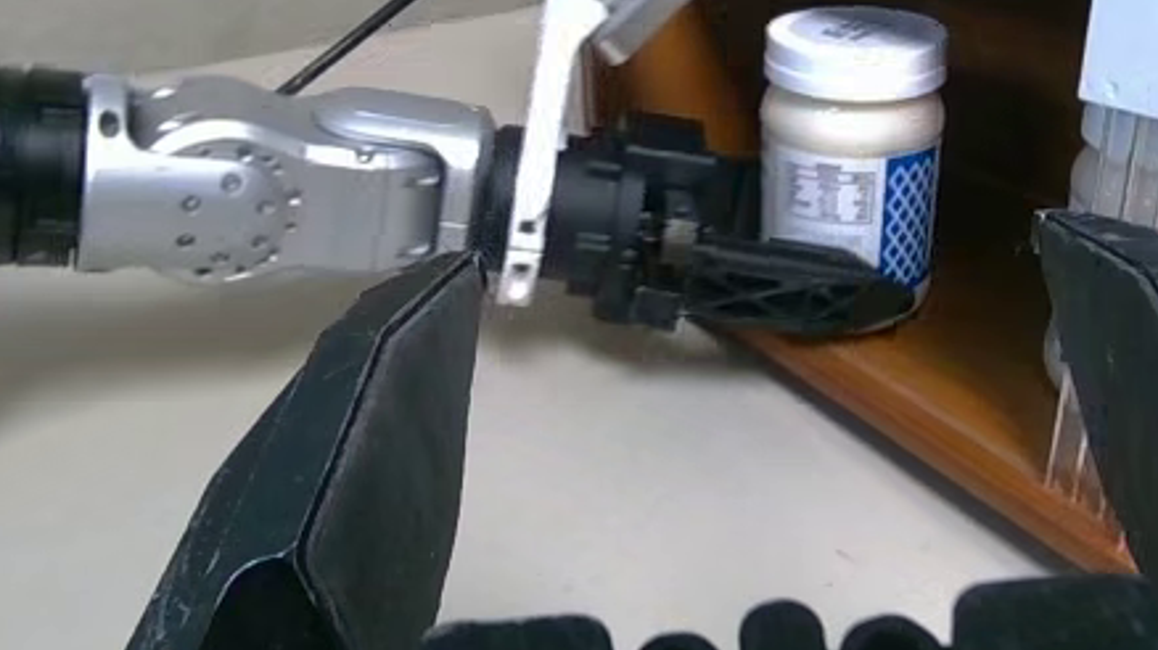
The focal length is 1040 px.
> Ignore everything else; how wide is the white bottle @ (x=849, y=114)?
5 centimetres
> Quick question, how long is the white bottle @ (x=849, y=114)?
8 centimetres
